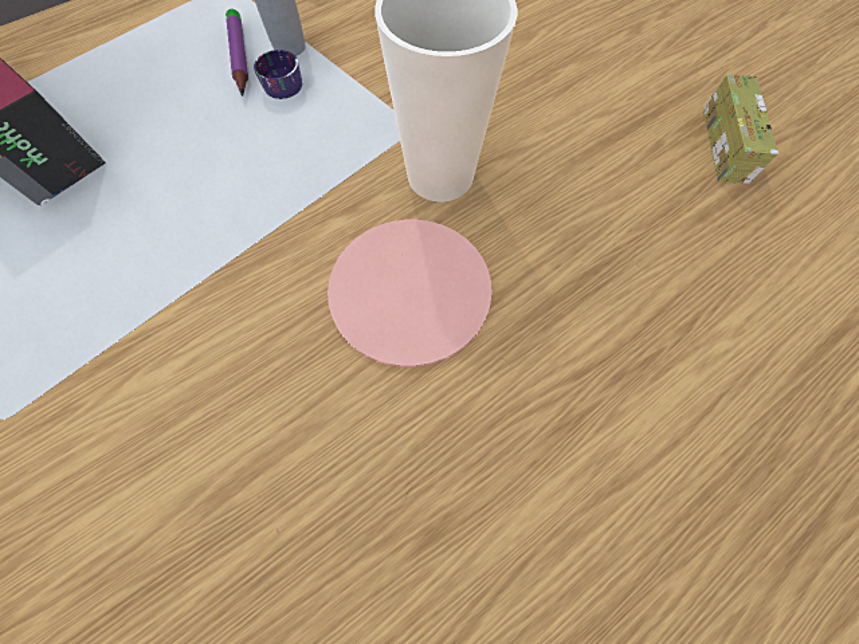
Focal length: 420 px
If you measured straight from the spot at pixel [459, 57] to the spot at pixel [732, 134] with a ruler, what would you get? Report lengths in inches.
roughly 8.7 inches
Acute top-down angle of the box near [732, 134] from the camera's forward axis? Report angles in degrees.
roughly 6°
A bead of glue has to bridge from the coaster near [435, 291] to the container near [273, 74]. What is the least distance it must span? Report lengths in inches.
roughly 5.8 inches
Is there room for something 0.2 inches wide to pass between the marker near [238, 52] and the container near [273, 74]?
yes
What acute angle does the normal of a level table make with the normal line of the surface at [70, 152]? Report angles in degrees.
roughly 90°
